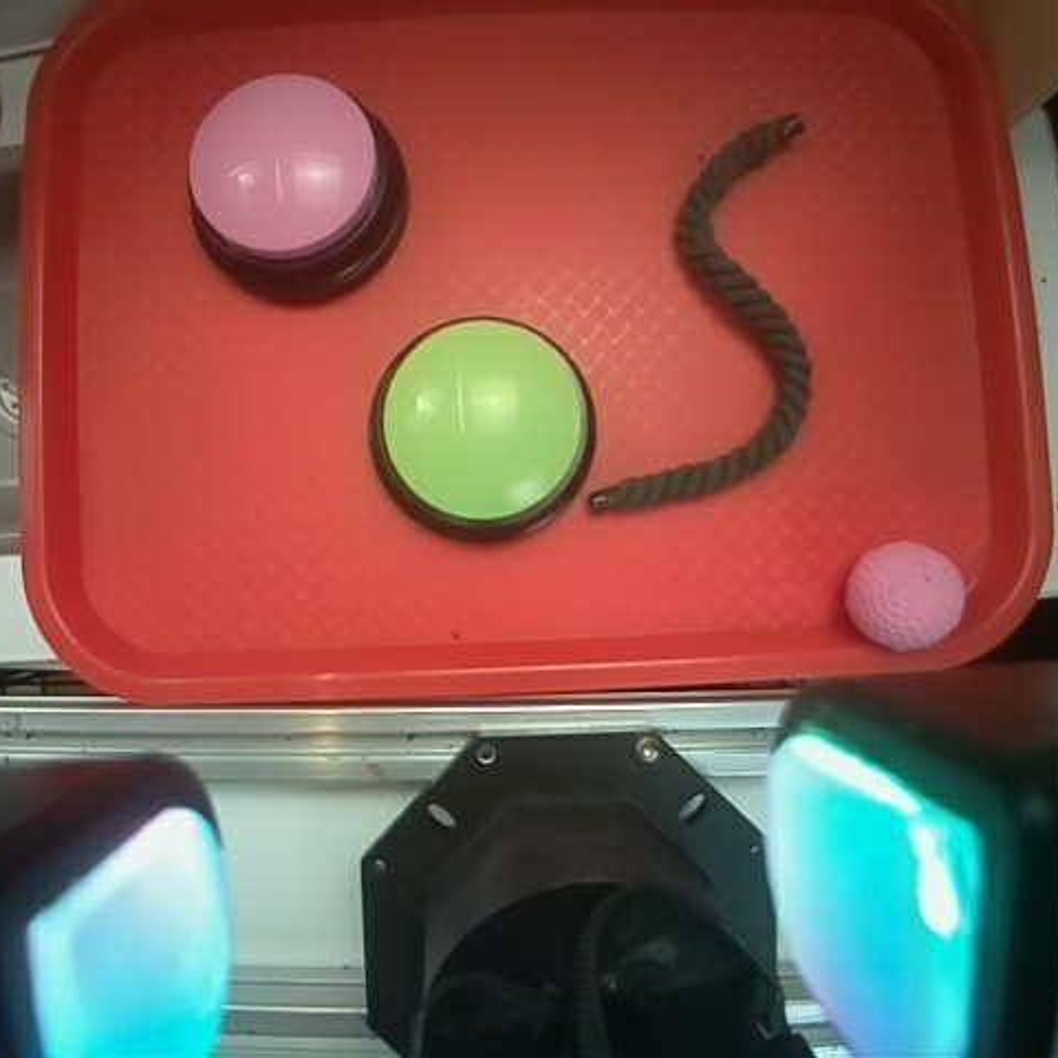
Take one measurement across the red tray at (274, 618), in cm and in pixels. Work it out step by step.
True span ≈ 41.3 cm
Edge pixels: (23, 352), (1032, 352)
Span in the image = 1032 - 23 = 1009 px
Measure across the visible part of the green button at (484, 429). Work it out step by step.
True span ≈ 8.1 cm
Edge pixels: (373, 429), (594, 429)
Span in the image = 594 - 373 = 221 px
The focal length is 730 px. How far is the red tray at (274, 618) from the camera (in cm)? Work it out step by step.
Distance from the camera = focal length * true span / span in the image = 730 * 41.3 / 1009 = 29.9 cm
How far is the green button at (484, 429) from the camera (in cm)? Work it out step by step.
Distance from the camera = focal length * true span / span in the image = 730 * 8.1 / 221 = 26.8 cm
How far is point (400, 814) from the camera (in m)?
0.268
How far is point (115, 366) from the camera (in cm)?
29.6
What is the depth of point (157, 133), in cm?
29.6
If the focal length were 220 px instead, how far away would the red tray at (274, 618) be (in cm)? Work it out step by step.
Distance from the camera = focal length * true span / span in the image = 220 * 41.3 / 1009 = 9.0 cm
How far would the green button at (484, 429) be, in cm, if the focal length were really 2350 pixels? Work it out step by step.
Distance from the camera = focal length * true span / span in the image = 2350 * 8.1 / 221 = 86.1 cm
